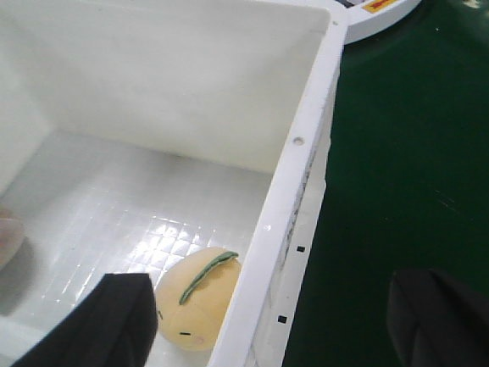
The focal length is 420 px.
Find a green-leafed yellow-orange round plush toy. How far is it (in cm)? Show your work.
Position in the image: (199, 297)
Edges: (175, 344), (210, 247)
Span in the image = √((210 - 175)² + (344 - 247)²) = 103 px
Real span ≈ 8.3 cm
Distance from the camera = focal length × real span / span in the image = 420 × 8.3 / 103 = 33.8 cm
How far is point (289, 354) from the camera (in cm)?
34.1
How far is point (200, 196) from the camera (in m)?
0.452
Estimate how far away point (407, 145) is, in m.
0.465
